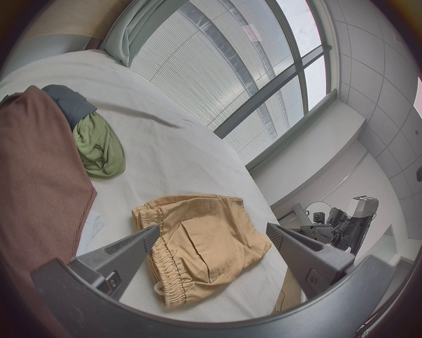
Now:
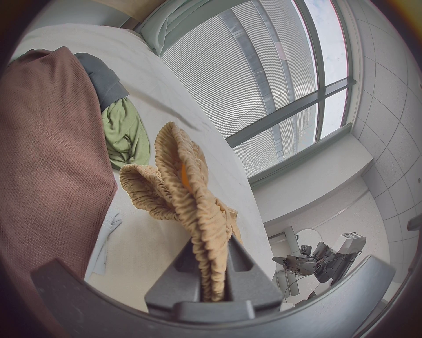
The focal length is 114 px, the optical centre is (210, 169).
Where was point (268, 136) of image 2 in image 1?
[258, 120]
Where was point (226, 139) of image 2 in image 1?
[214, 131]
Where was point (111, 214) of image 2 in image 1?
[92, 217]
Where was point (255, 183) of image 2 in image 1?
[253, 169]
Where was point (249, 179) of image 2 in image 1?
[247, 166]
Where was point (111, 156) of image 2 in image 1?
[87, 166]
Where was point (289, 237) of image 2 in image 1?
[299, 214]
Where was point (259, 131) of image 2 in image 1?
[245, 116]
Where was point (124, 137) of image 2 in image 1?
[95, 147]
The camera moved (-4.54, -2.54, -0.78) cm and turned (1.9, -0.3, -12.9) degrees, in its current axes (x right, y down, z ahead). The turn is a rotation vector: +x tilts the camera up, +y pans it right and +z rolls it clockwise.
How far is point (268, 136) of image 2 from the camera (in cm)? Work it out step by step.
Match in image 1: (258, 120)
Lens distortion: too large to triangulate
Estimated depth ≈ 153.0 cm
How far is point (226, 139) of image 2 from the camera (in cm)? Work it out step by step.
Match in image 1: (214, 131)
Lens distortion: small
Without the rotation = (214, 131) rotated by (-1.9, 0.3, 12.9) degrees = (222, 137)
Shift in x = 222 − 226 = -4 px, too small to triangulate
Estimated depth ≈ 155.4 cm
